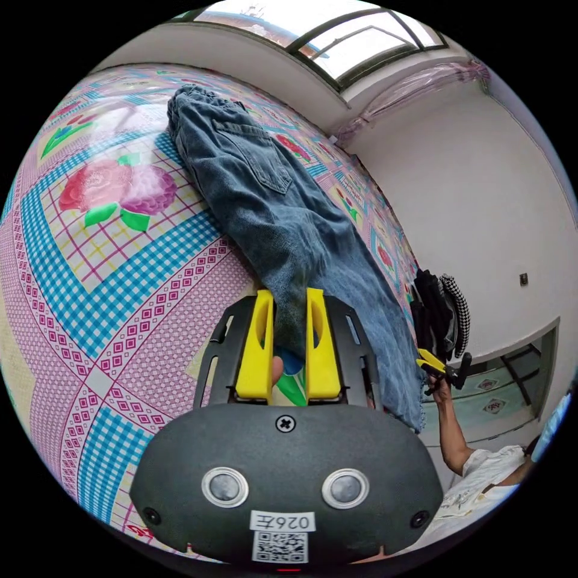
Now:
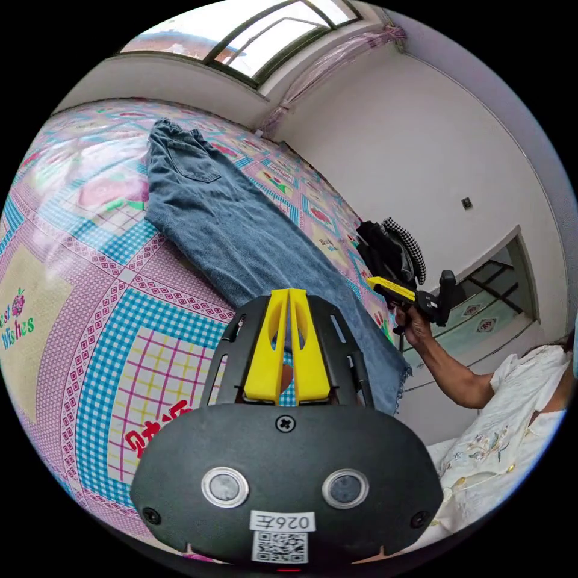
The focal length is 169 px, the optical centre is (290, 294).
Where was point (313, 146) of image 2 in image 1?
[386, 168]
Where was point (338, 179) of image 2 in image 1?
[403, 211]
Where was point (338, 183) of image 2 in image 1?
[401, 216]
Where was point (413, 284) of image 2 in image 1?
[449, 356]
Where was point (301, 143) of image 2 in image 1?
[373, 161]
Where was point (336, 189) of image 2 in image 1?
[398, 222]
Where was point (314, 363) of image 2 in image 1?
moved
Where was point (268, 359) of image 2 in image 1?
moved
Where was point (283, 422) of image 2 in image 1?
on the gripper
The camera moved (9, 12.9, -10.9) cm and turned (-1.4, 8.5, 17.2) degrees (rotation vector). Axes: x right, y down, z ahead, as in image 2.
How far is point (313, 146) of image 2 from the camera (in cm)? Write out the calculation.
Match in image 1: (386, 168)
Lens distortion: too large to triangulate
Depth by eye: about 143.6 cm
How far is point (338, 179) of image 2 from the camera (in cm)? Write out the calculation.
Match in image 1: (403, 211)
Lens distortion: too large to triangulate
Depth by eye: about 148.6 cm
